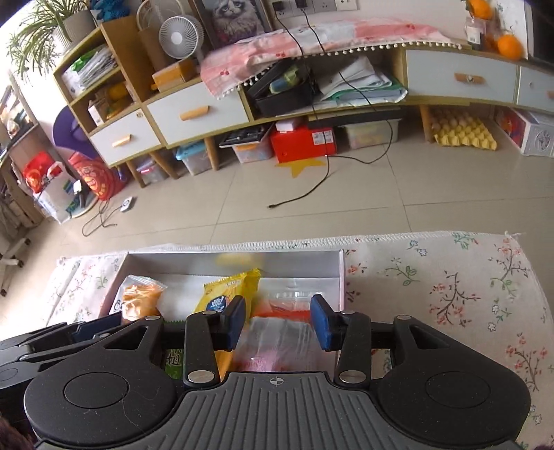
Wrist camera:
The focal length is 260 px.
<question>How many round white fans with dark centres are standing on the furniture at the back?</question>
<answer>There is one such fan.</answer>
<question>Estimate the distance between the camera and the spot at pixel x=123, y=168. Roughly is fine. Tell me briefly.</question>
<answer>The depth is 112cm.</answer>
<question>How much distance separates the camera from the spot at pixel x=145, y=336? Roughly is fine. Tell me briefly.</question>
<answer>The camera is 7cm from the spot at pixel x=145, y=336.</answer>
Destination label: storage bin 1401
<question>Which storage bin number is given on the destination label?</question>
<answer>The destination label gives storage bin 1401.</answer>
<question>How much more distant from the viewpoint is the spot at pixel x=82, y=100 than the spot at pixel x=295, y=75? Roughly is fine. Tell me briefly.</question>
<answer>It's 12cm deeper.</answer>
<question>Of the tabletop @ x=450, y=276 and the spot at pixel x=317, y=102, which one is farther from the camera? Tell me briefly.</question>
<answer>The spot at pixel x=317, y=102 is further away.</answer>
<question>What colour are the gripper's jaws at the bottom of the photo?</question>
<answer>The gripper's jaws are black.</answer>
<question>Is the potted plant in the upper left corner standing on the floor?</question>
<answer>No, the potted plant is standing on top of the wooden shelf unit.</answer>
